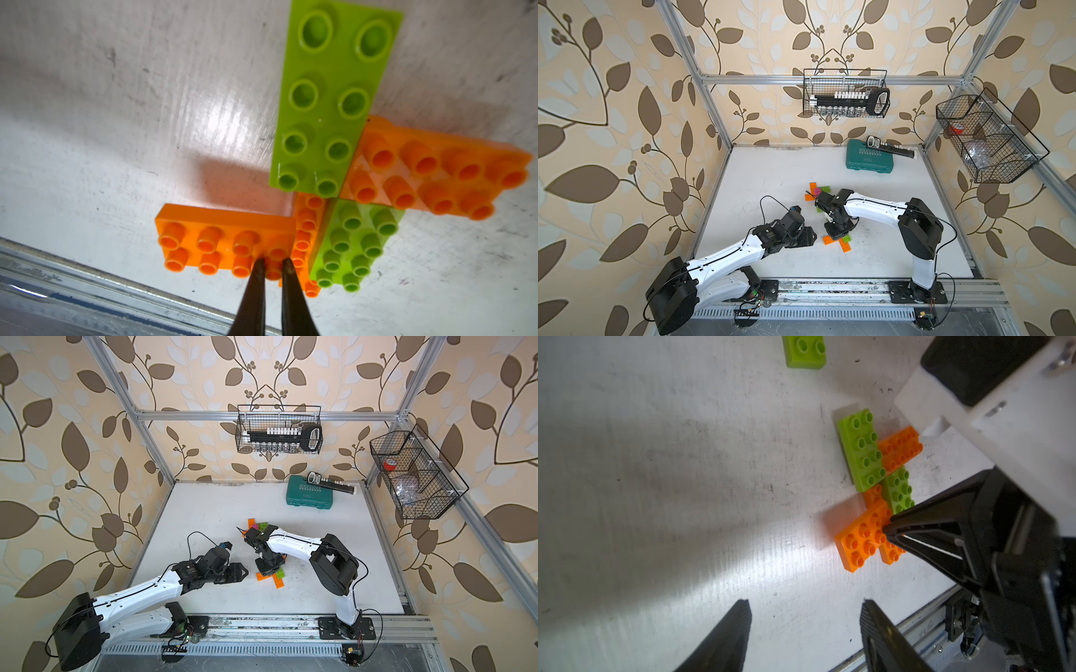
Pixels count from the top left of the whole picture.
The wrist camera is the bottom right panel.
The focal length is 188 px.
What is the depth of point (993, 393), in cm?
7.4
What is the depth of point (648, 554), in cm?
11.3
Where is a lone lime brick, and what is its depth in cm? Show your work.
Position in the image: (804, 353)
Opposite edges: (784, 352), (825, 352)
Apparent size = 825 − 784 = 41 px
True size ≈ 3.1 cm
Depth = focal length × true size ÷ apparent size = 188 × 3.1 ÷ 41 = 14.2 cm
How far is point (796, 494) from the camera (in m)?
0.159
